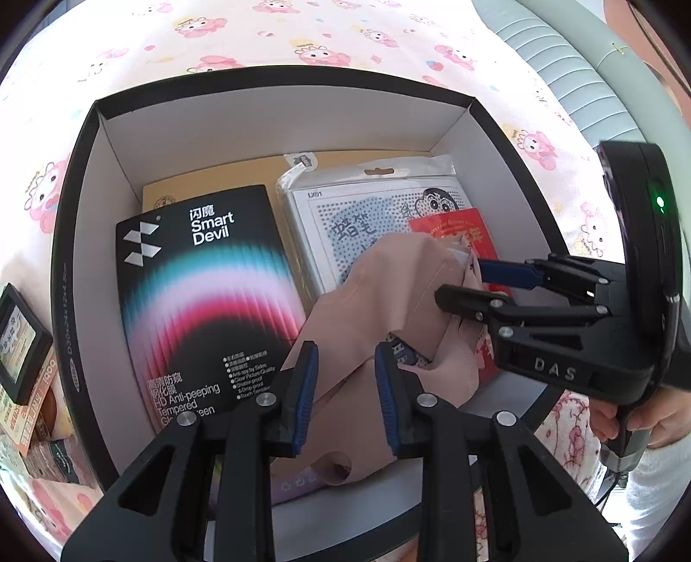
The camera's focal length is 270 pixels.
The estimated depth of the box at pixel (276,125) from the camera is 15.9 centimetres.
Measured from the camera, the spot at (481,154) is 20.5 centimetres away.
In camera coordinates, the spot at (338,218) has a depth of 17.4 centimetres.
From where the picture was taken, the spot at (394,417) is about 7.4 centimetres away.
